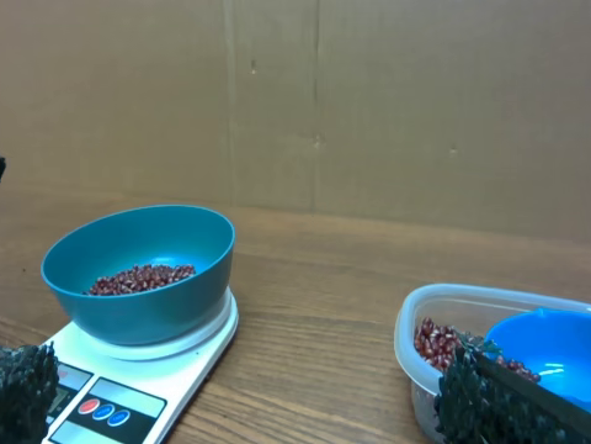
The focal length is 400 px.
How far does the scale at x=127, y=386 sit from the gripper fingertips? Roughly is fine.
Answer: 257 mm.
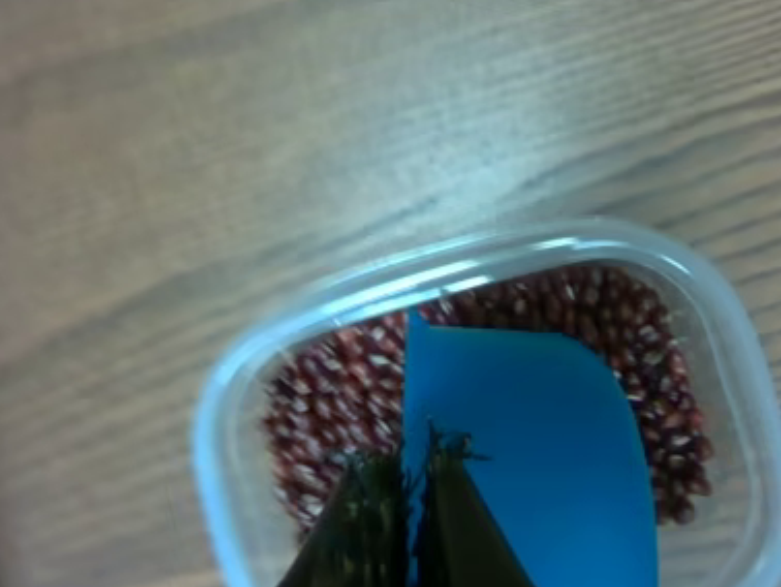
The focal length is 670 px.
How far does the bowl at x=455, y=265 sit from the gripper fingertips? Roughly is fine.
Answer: 93 mm.
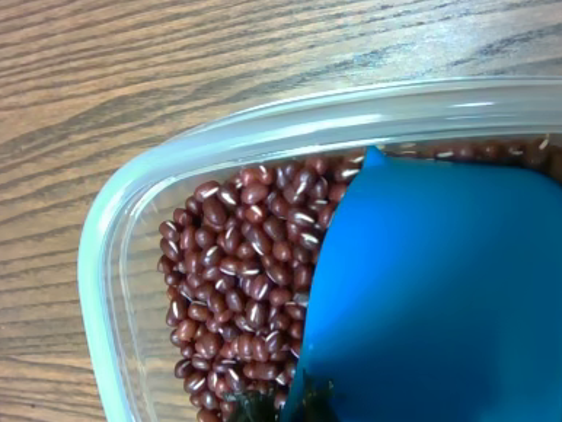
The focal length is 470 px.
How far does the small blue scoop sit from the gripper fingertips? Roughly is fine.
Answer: 34 mm.
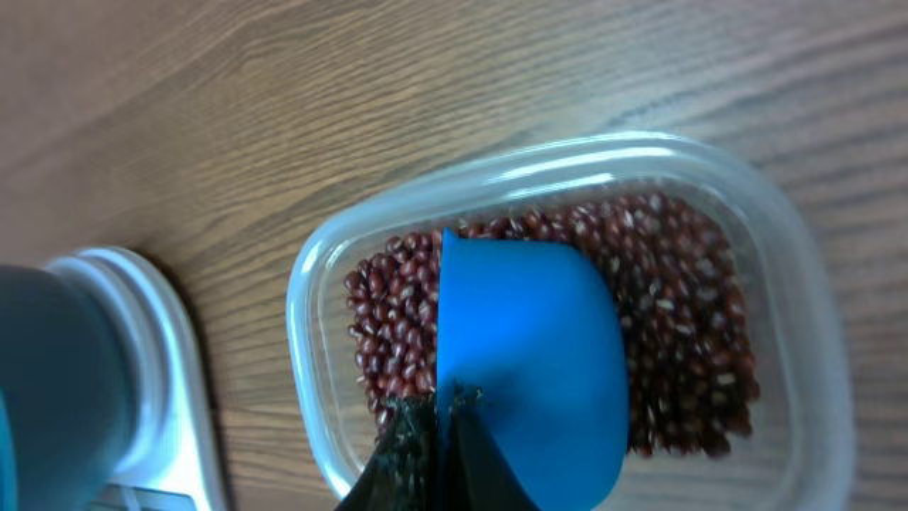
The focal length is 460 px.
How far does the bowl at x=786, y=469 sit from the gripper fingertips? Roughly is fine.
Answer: 149 mm.
